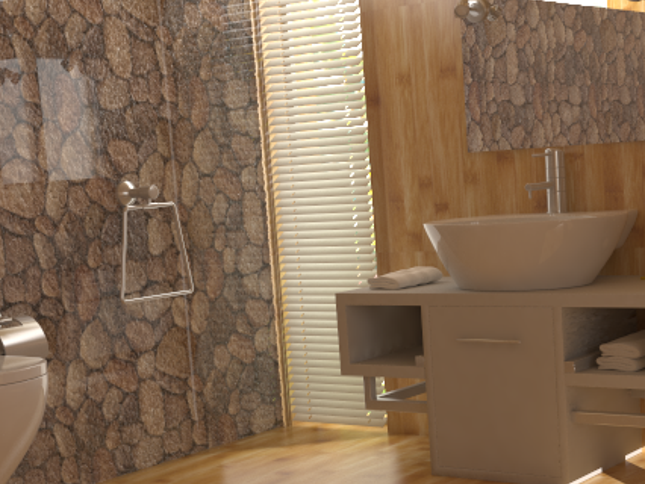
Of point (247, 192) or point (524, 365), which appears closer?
point (524, 365)

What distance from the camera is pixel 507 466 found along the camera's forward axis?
3.94m

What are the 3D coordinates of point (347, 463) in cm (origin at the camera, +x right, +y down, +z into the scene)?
(8, 73, 438)

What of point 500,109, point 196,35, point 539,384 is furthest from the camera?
point 196,35

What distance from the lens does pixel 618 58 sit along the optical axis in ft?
13.6

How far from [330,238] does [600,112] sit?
3.78 ft

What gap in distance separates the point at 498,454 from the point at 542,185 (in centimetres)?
86

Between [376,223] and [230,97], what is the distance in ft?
2.26

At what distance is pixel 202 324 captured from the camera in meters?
4.73

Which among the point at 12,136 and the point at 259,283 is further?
the point at 259,283

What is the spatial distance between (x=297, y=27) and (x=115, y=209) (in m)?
1.00

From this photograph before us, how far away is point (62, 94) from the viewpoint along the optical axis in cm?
427

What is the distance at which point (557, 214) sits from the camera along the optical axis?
13.8ft

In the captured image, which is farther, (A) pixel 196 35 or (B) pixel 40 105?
(A) pixel 196 35

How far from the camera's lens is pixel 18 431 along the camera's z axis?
3.50m

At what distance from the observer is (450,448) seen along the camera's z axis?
4.07 m

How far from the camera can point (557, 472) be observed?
12.6ft

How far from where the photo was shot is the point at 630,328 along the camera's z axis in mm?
4151

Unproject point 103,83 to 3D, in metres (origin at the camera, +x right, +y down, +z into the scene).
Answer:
(-0.70, -0.50, 4.41)

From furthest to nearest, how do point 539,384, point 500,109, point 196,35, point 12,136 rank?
1. point 196,35
2. point 500,109
3. point 12,136
4. point 539,384

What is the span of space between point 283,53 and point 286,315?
37.9 inches

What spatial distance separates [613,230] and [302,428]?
162 centimetres

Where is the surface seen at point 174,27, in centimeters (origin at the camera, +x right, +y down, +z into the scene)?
(-50, -72, 467)
